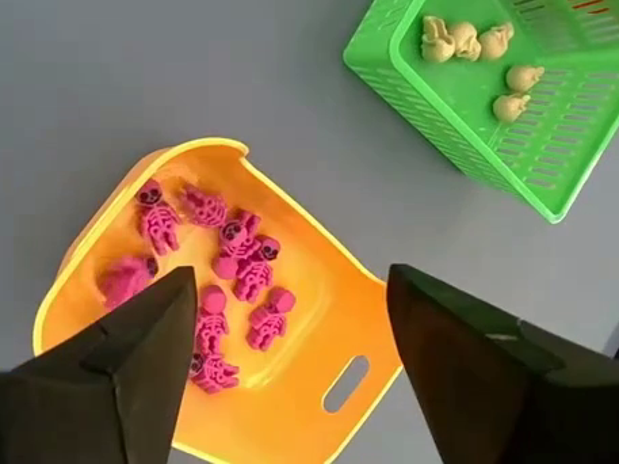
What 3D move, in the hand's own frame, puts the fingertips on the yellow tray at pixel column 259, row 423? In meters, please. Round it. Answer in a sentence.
Measured from the fingertips in the gripper frame, the yellow tray at pixel column 259, row 423 lies 0.01 meters left, 0.11 meters down and 0.07 meters forward.

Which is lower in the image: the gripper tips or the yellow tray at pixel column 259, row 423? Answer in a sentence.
The yellow tray at pixel column 259, row 423 is lower in the image.

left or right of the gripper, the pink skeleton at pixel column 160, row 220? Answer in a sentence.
In the photo, the pink skeleton at pixel column 160, row 220 is found to the left of the gripper.

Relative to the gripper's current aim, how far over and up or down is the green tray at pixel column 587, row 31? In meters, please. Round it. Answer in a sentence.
Centering the claw on the green tray at pixel column 587, row 31 means moving it 0.18 meters right and 0.07 meters up.

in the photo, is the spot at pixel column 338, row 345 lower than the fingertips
Yes.

